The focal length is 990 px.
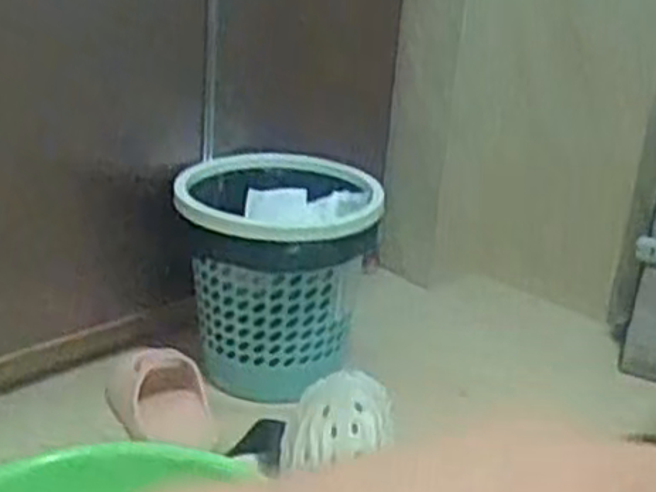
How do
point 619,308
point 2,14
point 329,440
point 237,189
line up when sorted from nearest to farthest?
point 329,440
point 2,14
point 237,189
point 619,308

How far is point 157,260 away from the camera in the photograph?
136.0 centimetres

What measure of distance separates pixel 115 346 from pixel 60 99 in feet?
1.03

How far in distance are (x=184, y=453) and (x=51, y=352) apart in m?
0.33

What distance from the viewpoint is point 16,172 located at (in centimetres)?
129.6

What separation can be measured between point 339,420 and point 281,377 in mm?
309

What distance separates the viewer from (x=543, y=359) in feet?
4.62

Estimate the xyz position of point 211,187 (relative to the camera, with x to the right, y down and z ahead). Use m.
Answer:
(-0.149, -0.075, 1.310)

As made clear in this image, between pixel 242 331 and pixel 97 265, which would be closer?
pixel 242 331

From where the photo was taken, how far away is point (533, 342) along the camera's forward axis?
1.43 meters

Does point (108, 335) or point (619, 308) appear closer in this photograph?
point (108, 335)

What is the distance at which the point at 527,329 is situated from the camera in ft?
4.72

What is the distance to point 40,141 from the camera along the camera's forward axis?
127.6cm

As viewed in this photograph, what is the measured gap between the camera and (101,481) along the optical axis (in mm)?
954

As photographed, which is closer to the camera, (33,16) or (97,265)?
(33,16)

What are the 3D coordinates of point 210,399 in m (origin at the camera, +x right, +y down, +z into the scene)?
(-0.147, 0.193, 1.265)

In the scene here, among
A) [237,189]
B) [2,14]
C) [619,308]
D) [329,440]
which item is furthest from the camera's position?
[619,308]

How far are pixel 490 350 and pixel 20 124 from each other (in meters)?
0.70

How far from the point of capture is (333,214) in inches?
53.12

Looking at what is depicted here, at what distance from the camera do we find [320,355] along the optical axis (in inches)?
50.00

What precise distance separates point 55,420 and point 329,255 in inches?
15.23

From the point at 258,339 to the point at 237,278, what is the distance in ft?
0.29

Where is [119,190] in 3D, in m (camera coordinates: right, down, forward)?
(-0.267, -0.071, 1.322)
